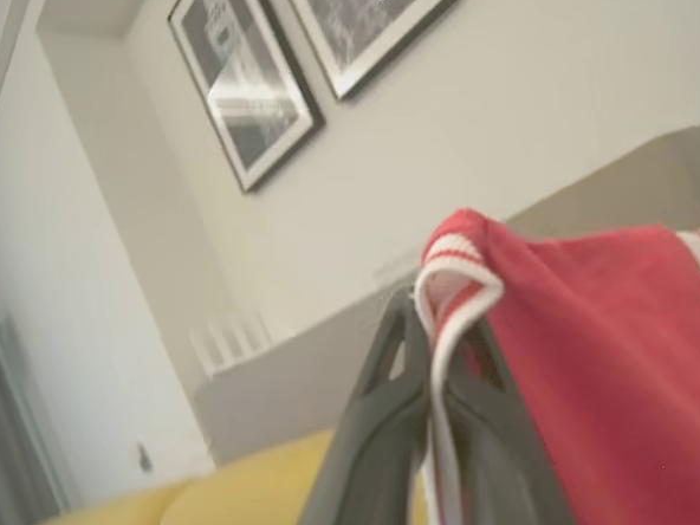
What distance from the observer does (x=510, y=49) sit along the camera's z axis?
1115 millimetres

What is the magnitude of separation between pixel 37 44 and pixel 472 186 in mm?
1571

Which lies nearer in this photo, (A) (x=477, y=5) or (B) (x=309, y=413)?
(A) (x=477, y=5)

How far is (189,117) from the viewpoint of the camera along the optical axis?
197.4 cm

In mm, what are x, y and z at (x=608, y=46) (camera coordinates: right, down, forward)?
(460, -388, 975)

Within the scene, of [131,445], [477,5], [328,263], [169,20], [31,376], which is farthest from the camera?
[31,376]

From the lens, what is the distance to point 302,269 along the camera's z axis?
1.723 m

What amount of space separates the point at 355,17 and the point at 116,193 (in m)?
0.954

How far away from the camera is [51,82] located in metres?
1.972

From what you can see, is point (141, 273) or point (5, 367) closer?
point (141, 273)

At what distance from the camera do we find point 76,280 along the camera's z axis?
7.253ft

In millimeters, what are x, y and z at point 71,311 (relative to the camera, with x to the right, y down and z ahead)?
(-1040, 185, 2324)

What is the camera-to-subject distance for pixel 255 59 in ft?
5.442

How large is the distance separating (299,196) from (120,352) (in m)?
0.879

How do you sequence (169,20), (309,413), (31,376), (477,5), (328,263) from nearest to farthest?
(477,5) → (309,413) → (328,263) → (169,20) → (31,376)

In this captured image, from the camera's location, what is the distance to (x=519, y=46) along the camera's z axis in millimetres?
1099

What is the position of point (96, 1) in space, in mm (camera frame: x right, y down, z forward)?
(-827, -859, 1994)

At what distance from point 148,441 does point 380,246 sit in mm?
1163

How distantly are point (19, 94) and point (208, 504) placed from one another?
178.5 cm

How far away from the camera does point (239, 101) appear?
69.21 inches

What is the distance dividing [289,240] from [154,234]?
0.449 metres

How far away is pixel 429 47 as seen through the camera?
4.105ft

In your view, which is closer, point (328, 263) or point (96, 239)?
point (328, 263)
